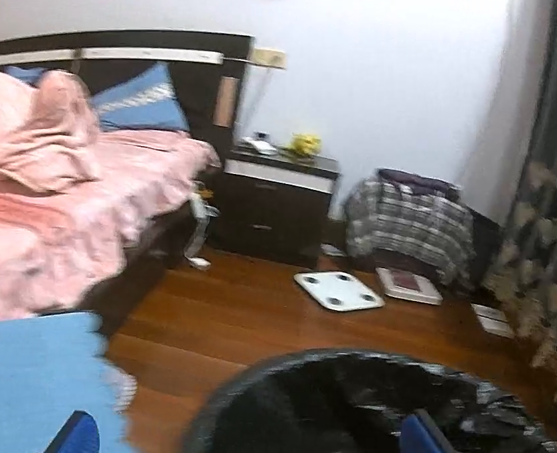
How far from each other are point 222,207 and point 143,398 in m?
1.037

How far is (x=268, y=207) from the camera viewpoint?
5.905 feet

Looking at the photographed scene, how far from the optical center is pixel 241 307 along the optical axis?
1464 millimetres

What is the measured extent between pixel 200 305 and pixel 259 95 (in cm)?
116.6

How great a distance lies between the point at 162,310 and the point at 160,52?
138.9 centimetres

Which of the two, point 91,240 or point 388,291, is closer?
point 91,240

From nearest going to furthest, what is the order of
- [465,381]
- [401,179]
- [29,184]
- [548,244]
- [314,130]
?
[465,381] → [29,184] → [548,244] → [401,179] → [314,130]

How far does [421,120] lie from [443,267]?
2.465ft

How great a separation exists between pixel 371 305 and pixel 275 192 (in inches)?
24.71

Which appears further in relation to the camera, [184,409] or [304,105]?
[304,105]

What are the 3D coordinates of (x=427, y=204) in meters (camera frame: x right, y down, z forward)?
(0.698, -0.122, 1.837)

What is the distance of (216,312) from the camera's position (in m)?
1.397

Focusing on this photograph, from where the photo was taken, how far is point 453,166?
2.011 m

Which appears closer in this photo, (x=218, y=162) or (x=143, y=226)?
(x=143, y=226)

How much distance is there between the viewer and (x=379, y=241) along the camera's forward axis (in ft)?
6.207

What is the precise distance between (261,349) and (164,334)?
1.019 ft

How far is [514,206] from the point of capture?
5.743ft

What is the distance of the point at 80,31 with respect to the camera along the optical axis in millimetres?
1999

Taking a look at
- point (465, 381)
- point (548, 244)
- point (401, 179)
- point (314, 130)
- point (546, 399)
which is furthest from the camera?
point (314, 130)

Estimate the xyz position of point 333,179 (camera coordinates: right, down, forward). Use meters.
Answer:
(0.236, -0.205, 1.749)

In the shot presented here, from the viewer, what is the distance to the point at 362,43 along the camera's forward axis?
6.287 ft

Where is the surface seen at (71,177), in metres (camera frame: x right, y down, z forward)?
(-0.538, -0.151, 0.979)

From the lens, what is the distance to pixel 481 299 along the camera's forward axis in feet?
6.279
